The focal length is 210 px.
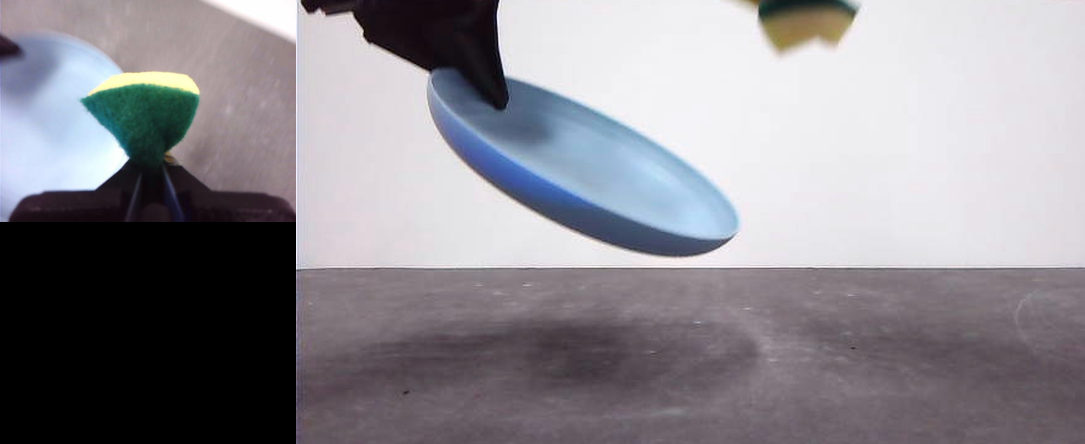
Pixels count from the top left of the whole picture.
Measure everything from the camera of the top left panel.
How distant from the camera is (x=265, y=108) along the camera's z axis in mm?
456

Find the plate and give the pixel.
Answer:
[42, 125]

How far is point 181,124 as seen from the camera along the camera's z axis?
97 mm

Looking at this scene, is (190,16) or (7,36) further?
(190,16)

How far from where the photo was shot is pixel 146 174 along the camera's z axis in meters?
0.10

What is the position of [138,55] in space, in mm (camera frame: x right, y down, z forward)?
(-30, -130, 493)

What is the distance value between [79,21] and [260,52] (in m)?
0.48

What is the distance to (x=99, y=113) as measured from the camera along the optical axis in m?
0.10

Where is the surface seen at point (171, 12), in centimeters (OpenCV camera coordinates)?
(5.4, -27.7, 59.2)

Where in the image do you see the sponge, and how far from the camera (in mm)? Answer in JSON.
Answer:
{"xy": [143, 116], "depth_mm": 92}

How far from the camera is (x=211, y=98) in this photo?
1.481ft

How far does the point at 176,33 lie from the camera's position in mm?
552

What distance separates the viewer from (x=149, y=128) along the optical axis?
0.09 m

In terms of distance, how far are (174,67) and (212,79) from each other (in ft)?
0.30

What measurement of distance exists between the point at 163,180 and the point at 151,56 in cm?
43.3

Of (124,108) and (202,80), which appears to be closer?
(124,108)

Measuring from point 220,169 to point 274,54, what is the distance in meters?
0.38

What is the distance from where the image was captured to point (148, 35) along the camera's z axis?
531 mm

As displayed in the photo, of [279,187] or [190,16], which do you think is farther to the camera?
[190,16]
